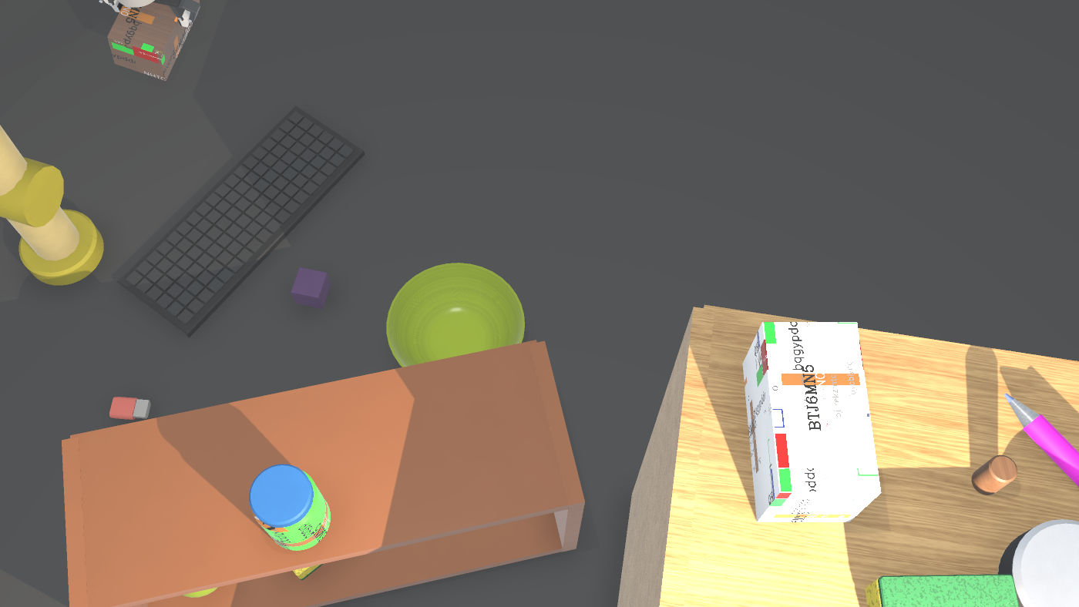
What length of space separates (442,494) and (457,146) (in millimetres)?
615

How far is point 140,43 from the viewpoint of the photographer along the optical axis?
150.6 cm

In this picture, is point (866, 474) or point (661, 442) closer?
point (866, 474)

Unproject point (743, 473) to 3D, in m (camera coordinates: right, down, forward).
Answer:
(0.151, 0.126, 0.819)

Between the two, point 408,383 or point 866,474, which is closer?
point 866,474

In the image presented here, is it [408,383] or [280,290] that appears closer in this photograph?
[408,383]

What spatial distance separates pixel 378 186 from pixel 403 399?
0.464m

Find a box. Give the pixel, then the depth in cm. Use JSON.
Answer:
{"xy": [809, 423], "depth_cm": 75.1}

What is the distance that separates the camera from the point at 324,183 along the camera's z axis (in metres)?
1.549

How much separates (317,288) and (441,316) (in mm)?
166

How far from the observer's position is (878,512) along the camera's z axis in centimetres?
80.8

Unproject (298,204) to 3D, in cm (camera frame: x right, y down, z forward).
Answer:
(-33.4, -13.7, 153.1)

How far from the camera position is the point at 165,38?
1516 millimetres

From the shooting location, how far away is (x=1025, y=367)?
2.814ft

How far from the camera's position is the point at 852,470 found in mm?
738

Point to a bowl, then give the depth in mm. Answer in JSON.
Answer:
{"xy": [453, 314], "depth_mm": 1476}

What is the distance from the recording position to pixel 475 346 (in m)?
1.457

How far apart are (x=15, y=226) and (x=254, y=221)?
0.979 feet

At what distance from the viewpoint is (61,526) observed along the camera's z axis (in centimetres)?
135.3
